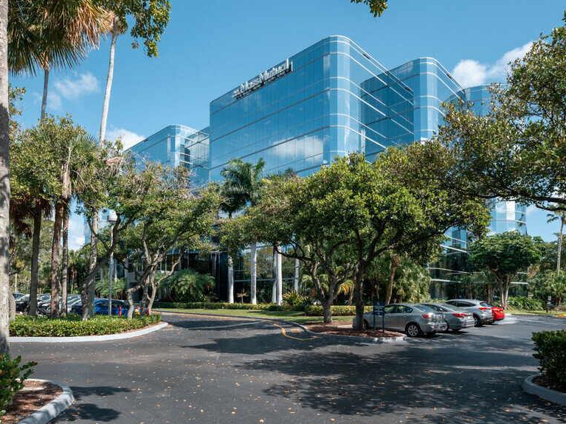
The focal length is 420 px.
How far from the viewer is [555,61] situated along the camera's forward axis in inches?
367

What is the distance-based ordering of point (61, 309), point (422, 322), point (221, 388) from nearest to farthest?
point (221, 388) < point (422, 322) < point (61, 309)

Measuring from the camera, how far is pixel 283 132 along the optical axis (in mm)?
40729

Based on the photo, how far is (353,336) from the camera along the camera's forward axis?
17.6 meters

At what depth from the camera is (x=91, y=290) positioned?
21139 millimetres

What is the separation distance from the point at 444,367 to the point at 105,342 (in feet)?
42.3

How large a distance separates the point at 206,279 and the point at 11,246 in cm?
1824

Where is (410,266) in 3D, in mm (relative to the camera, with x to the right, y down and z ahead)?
(9282, 3961, 30392)

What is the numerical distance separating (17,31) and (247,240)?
49.7 feet

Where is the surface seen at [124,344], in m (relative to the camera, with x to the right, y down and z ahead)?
(-6.09, 5.10, 16.41)

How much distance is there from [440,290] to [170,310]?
26.8m

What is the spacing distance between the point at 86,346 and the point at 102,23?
11.4 metres

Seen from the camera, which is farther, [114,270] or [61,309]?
[114,270]

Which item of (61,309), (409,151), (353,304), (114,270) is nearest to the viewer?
(409,151)

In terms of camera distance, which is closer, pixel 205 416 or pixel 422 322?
pixel 205 416

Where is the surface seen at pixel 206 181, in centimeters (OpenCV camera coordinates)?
(-967, -383, 5356)

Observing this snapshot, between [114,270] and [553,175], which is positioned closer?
[553,175]

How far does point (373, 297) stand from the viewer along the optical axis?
3287 cm

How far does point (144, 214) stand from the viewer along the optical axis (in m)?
18.9

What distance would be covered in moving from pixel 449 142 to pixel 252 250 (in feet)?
95.3

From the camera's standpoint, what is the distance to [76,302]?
30174mm

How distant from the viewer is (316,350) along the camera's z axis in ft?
47.4

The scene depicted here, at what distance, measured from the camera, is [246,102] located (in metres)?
45.7
